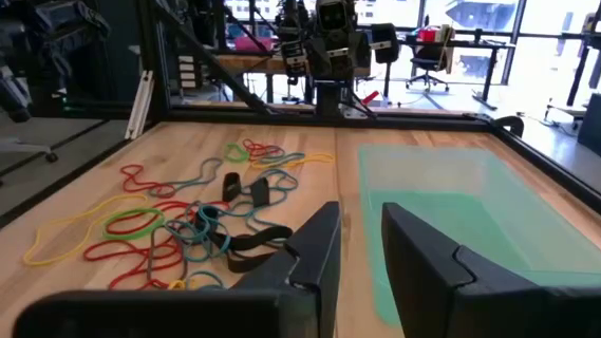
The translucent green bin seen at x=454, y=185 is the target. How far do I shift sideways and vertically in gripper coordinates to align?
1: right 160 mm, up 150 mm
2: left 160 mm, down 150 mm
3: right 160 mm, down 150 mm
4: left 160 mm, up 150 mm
3: right 160 mm, down 150 mm
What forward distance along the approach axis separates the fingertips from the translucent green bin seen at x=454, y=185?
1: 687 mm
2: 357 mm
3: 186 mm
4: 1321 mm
2: 357 mm
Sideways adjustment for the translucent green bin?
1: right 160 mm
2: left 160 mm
1: right 160 mm
